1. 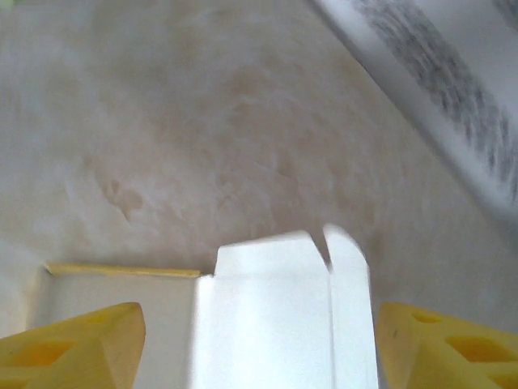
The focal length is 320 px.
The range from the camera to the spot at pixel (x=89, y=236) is 306 mm.
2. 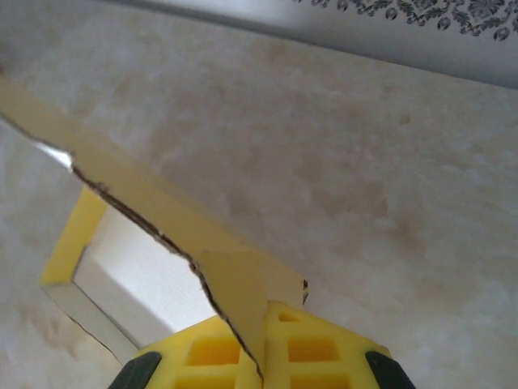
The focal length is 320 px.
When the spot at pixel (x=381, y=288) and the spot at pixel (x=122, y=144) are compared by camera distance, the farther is the spot at pixel (x=122, y=144).
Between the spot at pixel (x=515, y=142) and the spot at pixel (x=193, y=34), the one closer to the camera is the spot at pixel (x=515, y=142).
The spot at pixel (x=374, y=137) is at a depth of 348 mm.
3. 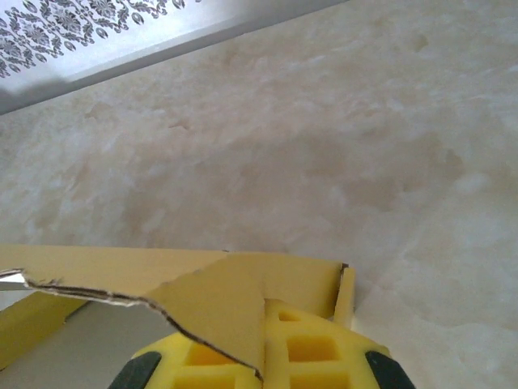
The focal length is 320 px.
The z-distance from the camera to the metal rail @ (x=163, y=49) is 409 mm.
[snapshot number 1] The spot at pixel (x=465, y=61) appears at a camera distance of 450 mm.
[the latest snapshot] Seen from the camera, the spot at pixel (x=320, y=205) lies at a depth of 223 mm.
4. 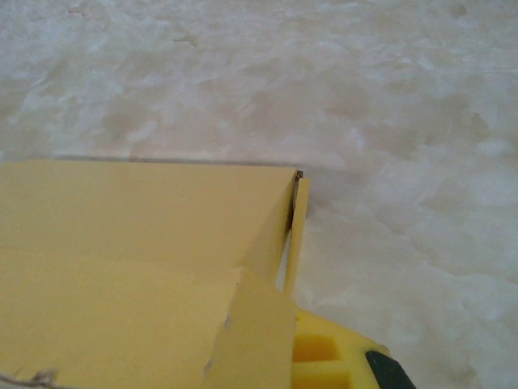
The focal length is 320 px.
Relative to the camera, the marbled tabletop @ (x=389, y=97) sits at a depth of 220 mm.
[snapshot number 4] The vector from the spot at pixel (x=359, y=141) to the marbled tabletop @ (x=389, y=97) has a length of 43 mm.
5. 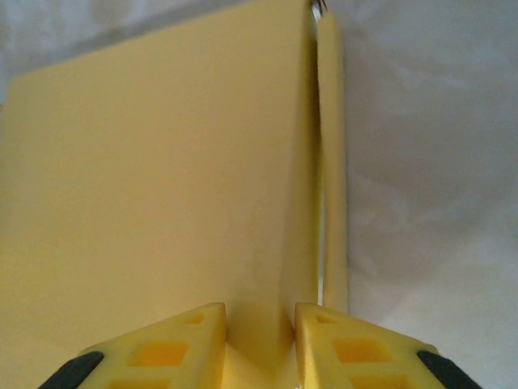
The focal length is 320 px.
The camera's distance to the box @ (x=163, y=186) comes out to 126 mm.
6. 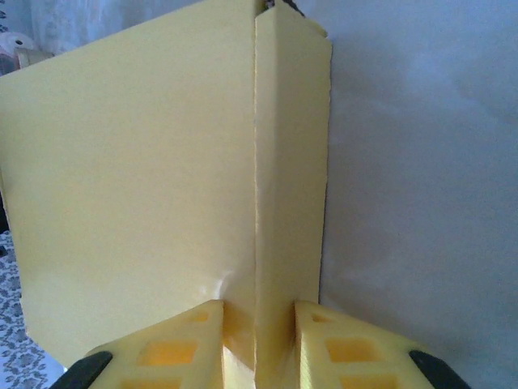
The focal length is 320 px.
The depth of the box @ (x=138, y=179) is 109 mm.
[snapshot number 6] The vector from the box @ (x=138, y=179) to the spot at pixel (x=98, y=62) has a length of 43 mm.
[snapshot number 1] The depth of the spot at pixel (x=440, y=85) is 488 mm.
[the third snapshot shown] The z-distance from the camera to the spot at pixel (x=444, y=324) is 165 mm.
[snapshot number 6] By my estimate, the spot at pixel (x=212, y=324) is 76 mm from the camera.
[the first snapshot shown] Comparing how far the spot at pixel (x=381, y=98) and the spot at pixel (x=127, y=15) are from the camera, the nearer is the spot at pixel (x=127, y=15).
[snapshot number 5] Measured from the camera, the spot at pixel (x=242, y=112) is 115 mm away.
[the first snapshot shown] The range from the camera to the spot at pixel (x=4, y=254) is 277 mm.
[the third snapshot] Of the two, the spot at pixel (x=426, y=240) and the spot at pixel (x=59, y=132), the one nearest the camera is the spot at pixel (x=426, y=240).
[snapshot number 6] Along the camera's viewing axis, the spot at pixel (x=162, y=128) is 96 mm out.
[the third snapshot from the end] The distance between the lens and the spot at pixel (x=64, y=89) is 288 mm.
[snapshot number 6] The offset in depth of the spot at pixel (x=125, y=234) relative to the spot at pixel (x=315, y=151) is 31 mm.
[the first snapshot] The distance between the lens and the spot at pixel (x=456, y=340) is 71 mm.
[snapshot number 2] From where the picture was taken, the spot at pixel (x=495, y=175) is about 315 mm away.
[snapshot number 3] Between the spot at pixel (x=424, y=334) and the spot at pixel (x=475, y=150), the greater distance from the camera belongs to the spot at pixel (x=475, y=150).
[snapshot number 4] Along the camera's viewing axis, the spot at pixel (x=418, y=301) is 158 mm out.
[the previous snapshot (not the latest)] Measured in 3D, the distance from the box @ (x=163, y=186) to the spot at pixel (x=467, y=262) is 118 mm.
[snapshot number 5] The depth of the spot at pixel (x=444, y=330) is 120 mm.
